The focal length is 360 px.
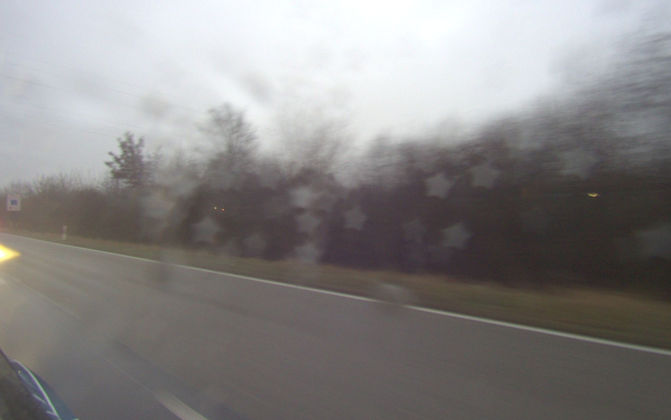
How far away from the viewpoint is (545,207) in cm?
884

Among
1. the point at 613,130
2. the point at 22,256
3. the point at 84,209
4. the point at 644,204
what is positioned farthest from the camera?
the point at 84,209

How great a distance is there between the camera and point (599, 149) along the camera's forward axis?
823 centimetres

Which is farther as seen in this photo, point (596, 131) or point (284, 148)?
point (284, 148)

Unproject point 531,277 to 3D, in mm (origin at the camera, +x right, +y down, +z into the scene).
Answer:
(4680, 1566, 8778)

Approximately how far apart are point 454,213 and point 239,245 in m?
9.78

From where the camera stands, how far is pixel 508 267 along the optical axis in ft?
32.0

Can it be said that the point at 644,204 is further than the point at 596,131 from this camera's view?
No

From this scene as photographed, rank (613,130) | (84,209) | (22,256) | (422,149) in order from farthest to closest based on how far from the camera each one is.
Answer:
(84,209), (22,256), (422,149), (613,130)

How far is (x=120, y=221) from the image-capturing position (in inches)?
1084

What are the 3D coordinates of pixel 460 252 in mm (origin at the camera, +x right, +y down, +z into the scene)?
(3462, 1153, 10173)

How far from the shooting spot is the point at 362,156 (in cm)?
1348

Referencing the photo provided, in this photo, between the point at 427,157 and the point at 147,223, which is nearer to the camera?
the point at 427,157

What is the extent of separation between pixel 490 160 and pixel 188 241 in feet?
50.8

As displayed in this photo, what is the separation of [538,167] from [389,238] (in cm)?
451

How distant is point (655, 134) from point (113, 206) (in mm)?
33674

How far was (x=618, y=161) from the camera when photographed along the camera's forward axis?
8.36 m

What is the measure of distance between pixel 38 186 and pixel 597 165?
197ft

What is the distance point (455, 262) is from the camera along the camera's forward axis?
993cm

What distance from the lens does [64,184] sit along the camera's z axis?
41.1 m

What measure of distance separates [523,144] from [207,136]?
17.7 meters

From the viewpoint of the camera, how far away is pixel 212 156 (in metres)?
21.5

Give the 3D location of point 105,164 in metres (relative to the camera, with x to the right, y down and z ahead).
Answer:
(-15.86, -3.08, 24.93)
